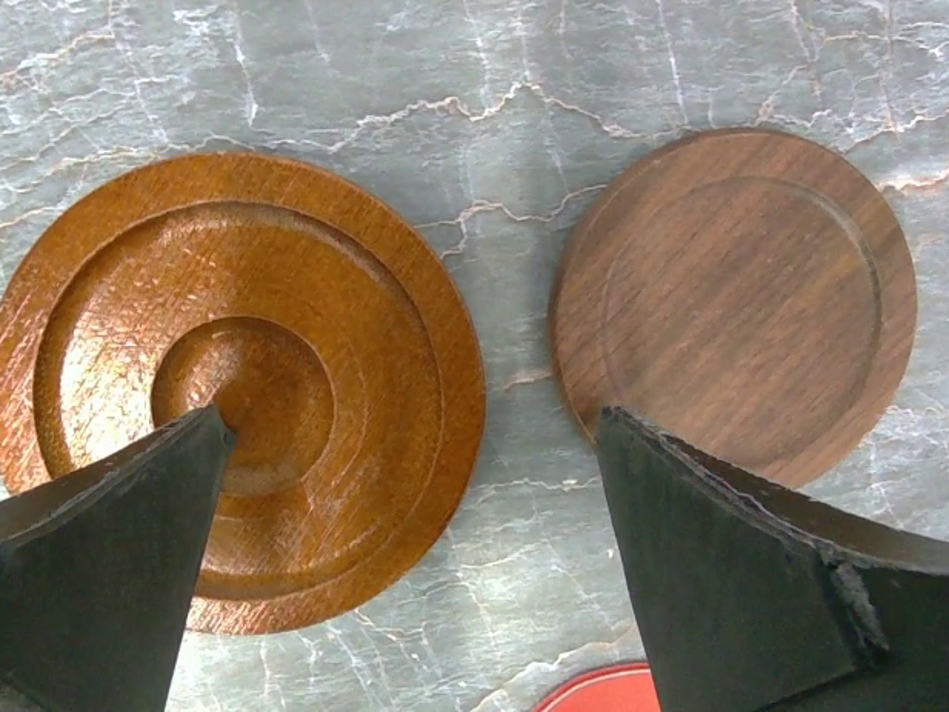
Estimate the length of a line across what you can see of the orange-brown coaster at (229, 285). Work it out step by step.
Real size ≈ 11.0 cm
Opposite edges: (48, 233), (440, 533)
Apparent size = √((440 - 48)² + (533 - 233)²) = 494 px
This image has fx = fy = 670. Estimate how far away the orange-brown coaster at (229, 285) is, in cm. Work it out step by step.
Distance = focal length · real size / apparent size = 670 · 11.0 / 494 = 14.9 cm
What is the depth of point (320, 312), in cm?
14.9
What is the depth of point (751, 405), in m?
0.161
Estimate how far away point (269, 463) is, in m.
0.155
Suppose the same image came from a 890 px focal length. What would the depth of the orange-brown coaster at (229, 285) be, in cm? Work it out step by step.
Distance = focal length · real size / apparent size = 890 · 11.0 / 494 = 19.8 cm
